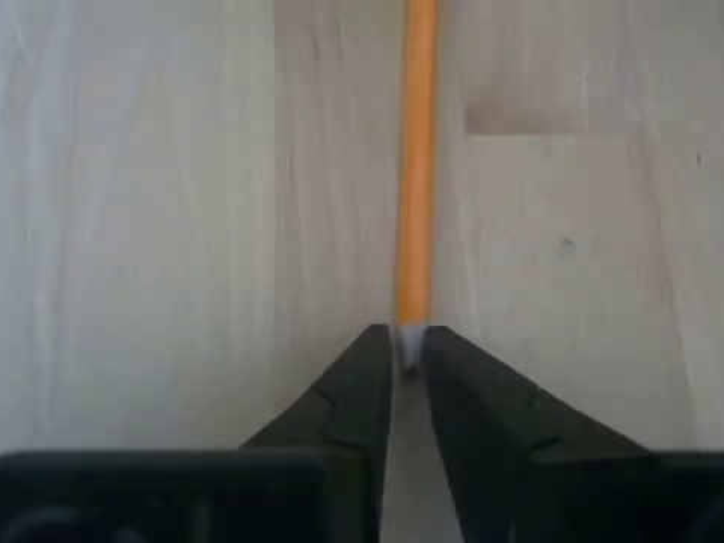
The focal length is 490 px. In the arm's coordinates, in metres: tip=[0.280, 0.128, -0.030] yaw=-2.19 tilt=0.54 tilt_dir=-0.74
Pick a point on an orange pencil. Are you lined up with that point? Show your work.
Orange pencil: pixel (412, 315)
Going straight down, the gripper lands at: (417, 356)
Gap right in the image ~ -0.002 m
Gap up in the image ~ 0.008 m
Image right, in the arm's axes = (cos(yaw), sin(yaw)) = (cos(-2.19), sin(-2.19)) = (-0.580, -0.814)
Image up, in the arm's axes = (-sin(yaw), cos(yaw)) = (0.814, -0.580)
Move = gap right * image right + gap up * image up = -0.002 * (-0.580, -0.814) + 0.008 * (0.814, -0.580) = (0.008, -0.003) m
Target = tip + move = (0.280, 0.128) + (0.008, -0.003) = (0.288, 0.125) m
Distance to move = sqrt(0.008**2 + (-0.003)**2) = 0.009 m
Lined up (within 0.02 m)? 0.009 < 0.02, so yes
